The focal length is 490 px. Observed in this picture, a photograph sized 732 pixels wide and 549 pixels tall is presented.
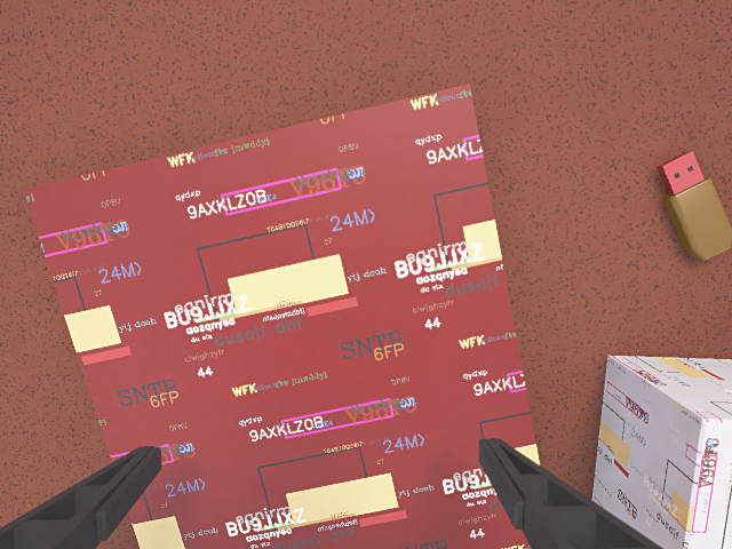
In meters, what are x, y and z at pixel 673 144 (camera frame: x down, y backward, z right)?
(-0.050, -0.187, 0.117)

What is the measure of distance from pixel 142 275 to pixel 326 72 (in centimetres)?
10.4

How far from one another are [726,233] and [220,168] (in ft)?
0.628

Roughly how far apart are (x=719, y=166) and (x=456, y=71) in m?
0.107

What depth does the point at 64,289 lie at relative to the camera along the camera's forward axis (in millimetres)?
188

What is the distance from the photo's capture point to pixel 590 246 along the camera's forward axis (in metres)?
0.193

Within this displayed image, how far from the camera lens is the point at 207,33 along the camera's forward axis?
0.183m

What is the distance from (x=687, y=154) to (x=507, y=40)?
0.079 m

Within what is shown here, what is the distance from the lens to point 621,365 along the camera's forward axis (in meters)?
0.188

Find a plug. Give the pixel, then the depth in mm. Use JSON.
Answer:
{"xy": [694, 207], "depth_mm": 183}

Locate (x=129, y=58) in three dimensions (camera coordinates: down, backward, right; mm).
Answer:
(-81, -185, -89)

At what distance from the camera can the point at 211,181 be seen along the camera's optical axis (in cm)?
18.1

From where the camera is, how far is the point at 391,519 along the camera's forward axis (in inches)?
7.92

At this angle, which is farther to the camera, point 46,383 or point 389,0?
point 46,383

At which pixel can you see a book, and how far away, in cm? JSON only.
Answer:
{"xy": [300, 332], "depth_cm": 19.0}

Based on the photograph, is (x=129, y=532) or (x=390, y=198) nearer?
(x=390, y=198)

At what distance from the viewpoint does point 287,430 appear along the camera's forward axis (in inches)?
7.71

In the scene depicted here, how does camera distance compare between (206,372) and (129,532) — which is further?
(129,532)

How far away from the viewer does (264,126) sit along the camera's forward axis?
0.617 ft

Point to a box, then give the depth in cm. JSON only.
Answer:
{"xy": [668, 450], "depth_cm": 15.7}
